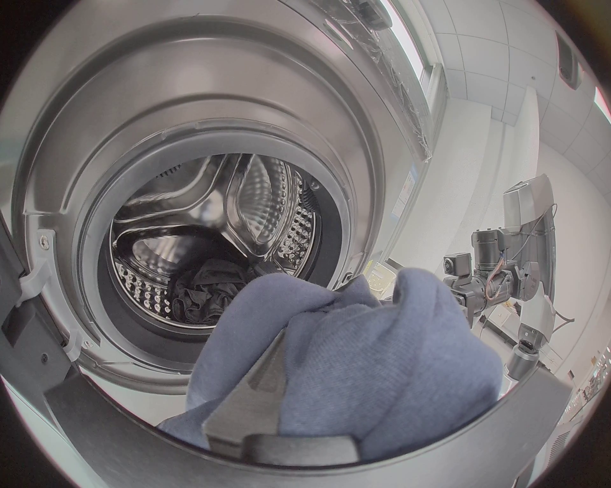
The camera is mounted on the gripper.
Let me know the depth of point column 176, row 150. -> About 7.1 cm.
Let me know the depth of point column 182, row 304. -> About 25.7 cm.
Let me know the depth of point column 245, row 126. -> About 8.8 cm.
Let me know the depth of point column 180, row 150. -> About 7.3 cm.
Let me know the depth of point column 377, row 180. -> About 20.3 cm.
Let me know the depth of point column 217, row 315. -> About 27.3 cm.
